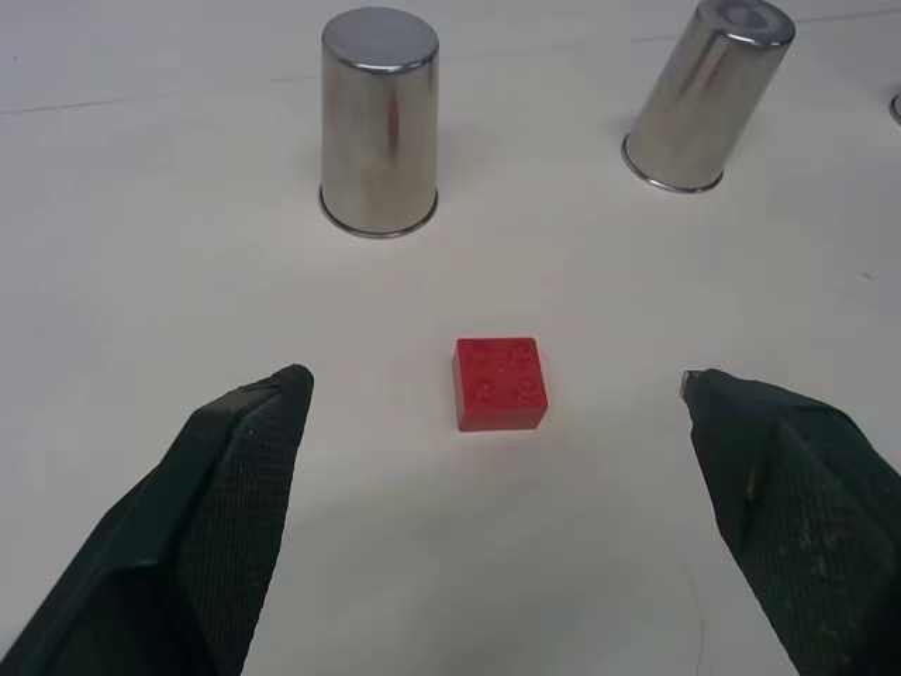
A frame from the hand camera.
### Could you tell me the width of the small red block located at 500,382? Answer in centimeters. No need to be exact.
3 centimeters

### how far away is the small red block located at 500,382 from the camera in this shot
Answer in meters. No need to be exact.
0.20 meters

